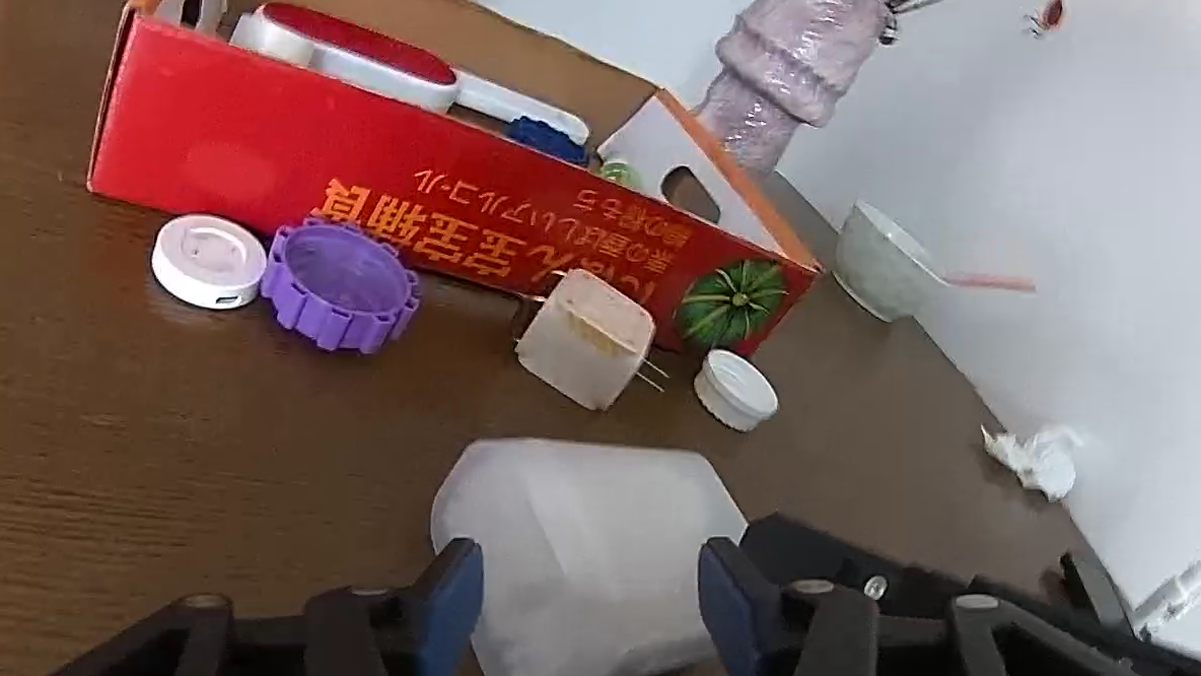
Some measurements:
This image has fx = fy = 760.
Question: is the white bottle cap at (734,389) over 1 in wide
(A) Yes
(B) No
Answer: (A) Yes

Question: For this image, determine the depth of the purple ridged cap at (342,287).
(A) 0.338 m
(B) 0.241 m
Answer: (B) 0.241 m

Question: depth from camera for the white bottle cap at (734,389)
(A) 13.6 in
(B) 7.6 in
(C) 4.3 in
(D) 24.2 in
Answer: (A) 13.6 in

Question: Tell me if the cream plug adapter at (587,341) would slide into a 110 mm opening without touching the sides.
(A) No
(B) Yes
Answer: (B) Yes

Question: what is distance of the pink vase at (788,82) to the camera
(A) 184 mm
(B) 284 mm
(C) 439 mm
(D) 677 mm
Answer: (D) 677 mm

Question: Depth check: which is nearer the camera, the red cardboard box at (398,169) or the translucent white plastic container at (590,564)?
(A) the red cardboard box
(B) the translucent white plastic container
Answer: (B) the translucent white plastic container

